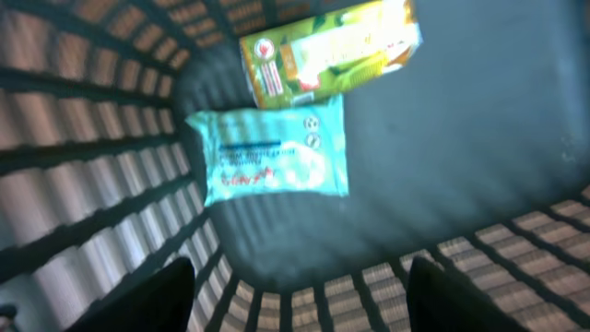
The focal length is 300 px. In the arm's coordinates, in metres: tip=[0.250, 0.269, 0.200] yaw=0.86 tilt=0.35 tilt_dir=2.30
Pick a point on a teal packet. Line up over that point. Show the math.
Teal packet: at (275, 150)
Where the gripper would land: (286, 187)
Error right in the picture ≈ -0.010 m
Error up in the picture ≈ 0.031 m
Picture right, in the arm's axes = (cos(yaw), sin(yaw)) = (cos(0.86), sin(0.86)) = (0.652, 0.758)
Picture up, in the arm's axes = (-sin(yaw), cos(yaw)) = (-0.758, 0.652)
Move = error right · picture right + error up · picture up = -0.010 · (0.652, 0.758) + 0.031 · (-0.758, 0.652) = (-0.030, 0.013) m
New position = tip + move = (0.250, 0.269) + (-0.030, 0.013) = (0.220, 0.282) m
Distance to move = √((-0.030)² + 0.013²) = 0.033 m
Lined up already (within 0.02 m)? 0.033 ≥ 0.02, so no
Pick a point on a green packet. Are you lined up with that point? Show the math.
Green packet: at (312, 58)
Where the gripper would land: (286, 187)
Error right in the picture ≈ 0.017 m
Error up in the picture ≈ 0.101 m
Picture right, in the arm's axes = (cos(yaw), sin(yaw)) = (cos(0.86), sin(0.86)) = (0.652, 0.758)
Picture up, in the arm's axes = (-sin(yaw), cos(yaw)) = (-0.758, 0.652)
Move = error right · picture right + error up · picture up = 0.017 · (0.652, 0.758) + 0.101 · (-0.758, 0.652) = (-0.065, 0.079) m
New position = tip + move = (0.250, 0.269) + (-0.065, 0.079) = (0.185, 0.348) m
Distance to move = √((-0.065)² + 0.079²) = 0.102 m
Lined up (within 0.02 m)? 0.102 ≥ 0.02, so no
